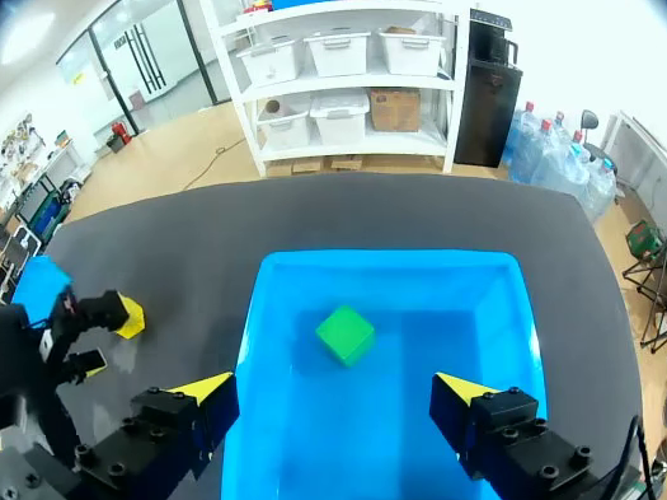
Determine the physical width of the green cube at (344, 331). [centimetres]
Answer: About 3.5 cm
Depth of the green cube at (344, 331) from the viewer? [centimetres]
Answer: About 18.3 cm
